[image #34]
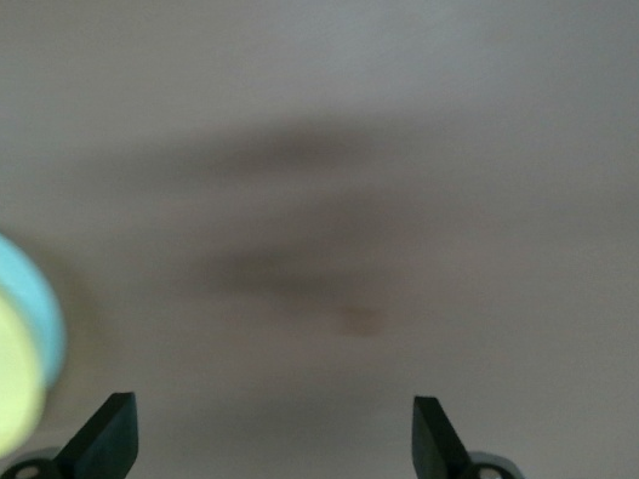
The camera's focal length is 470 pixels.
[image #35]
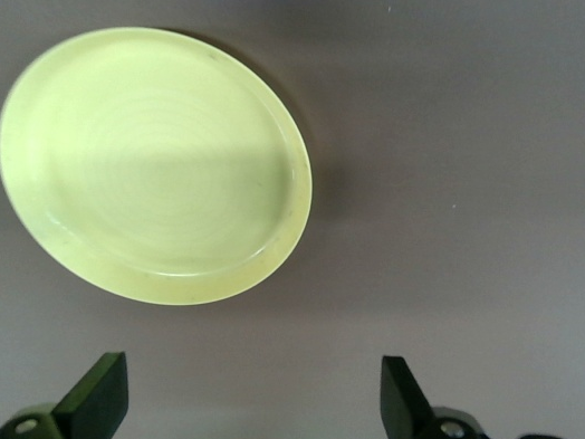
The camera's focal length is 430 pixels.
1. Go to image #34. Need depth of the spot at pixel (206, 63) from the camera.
Around 30.2 centimeters
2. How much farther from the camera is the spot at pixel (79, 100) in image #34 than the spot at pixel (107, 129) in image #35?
5.5 centimeters
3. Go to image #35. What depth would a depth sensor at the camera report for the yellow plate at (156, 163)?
Around 26.9 centimeters
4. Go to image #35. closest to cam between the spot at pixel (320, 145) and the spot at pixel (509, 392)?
The spot at pixel (320, 145)
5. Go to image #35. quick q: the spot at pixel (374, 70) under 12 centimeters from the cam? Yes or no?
No
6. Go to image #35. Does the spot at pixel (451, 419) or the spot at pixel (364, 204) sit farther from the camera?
The spot at pixel (364, 204)
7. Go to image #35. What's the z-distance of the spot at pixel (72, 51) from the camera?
Around 22.9 centimeters
